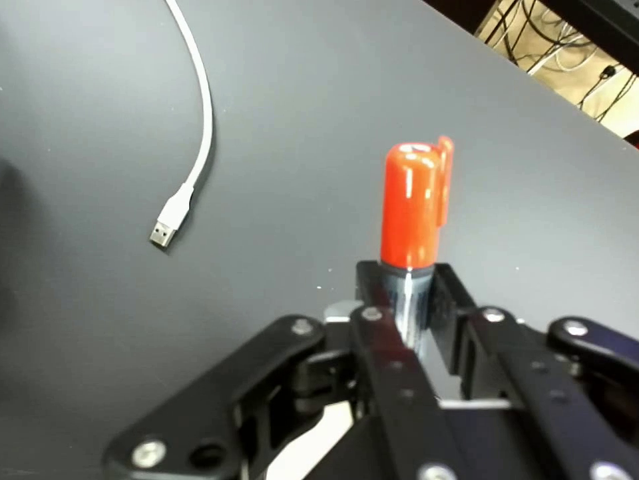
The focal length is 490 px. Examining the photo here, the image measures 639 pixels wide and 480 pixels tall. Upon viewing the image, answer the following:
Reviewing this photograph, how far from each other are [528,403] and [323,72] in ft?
0.95

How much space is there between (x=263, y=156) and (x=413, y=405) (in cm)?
25.3

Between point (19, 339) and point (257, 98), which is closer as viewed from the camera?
point (19, 339)

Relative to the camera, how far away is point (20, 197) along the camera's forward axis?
29.8 centimetres

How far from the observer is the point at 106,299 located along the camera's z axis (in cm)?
29.1

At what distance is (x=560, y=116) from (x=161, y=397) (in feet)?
1.07

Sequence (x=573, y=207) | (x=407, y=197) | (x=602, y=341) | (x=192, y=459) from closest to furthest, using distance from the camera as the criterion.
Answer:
(x=192, y=459) < (x=602, y=341) < (x=407, y=197) < (x=573, y=207)

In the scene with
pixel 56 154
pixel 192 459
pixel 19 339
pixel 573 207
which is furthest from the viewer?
pixel 573 207

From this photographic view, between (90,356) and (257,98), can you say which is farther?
(257,98)

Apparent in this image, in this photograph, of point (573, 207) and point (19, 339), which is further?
point (573, 207)

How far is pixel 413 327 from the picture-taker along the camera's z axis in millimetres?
161

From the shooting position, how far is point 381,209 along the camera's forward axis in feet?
1.05

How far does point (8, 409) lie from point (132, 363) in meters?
0.07

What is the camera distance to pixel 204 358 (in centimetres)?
29.0

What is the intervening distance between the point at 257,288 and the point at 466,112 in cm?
18.9

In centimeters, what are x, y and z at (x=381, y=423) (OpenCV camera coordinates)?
(1.0, 3.0, 8.1)

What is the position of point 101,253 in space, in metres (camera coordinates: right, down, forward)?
(-0.132, 0.008, 0.296)

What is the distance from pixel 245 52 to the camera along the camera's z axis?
334 millimetres

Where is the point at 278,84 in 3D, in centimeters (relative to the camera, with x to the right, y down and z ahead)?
(-2.8, -10.5, 33.1)

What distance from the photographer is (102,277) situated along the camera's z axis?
0.963 feet

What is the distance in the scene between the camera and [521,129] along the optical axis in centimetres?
34.3

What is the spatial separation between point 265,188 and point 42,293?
147 millimetres

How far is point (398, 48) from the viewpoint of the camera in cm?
34.7
